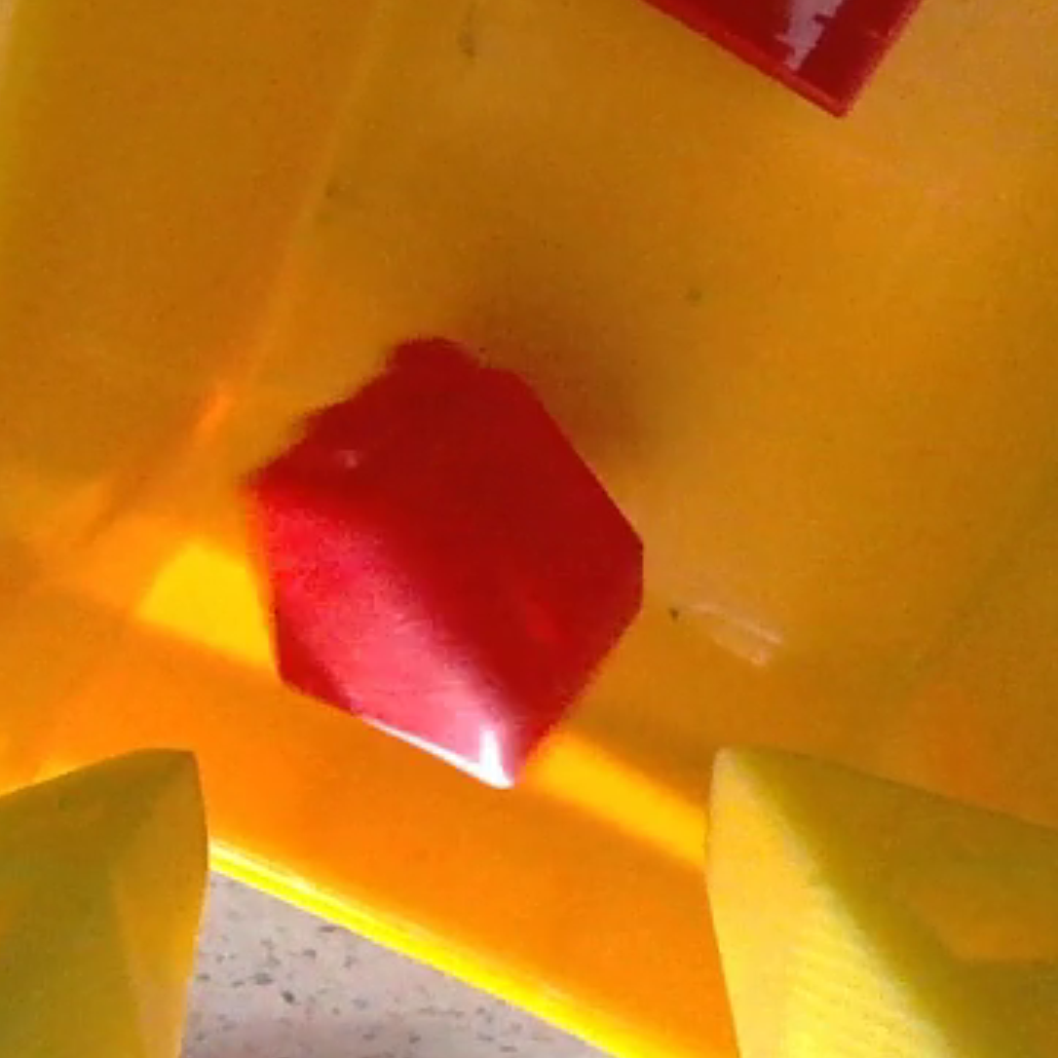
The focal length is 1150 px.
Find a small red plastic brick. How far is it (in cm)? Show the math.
Location: (448, 562)
Edges: (287, 445), (594, 673)
Size in pixels = √((594 − 287)² + (673 − 445)²) = 382 px
Actual size ≈ 4.1 cm
Distance = focal length × actual size / size in pixels = 1150 × 4.1 / 382 = 12.3 cm
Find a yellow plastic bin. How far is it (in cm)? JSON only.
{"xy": [185, 48], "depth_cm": 9.1}
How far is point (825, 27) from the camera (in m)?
0.113
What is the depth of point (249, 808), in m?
0.134
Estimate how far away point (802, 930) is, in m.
0.071
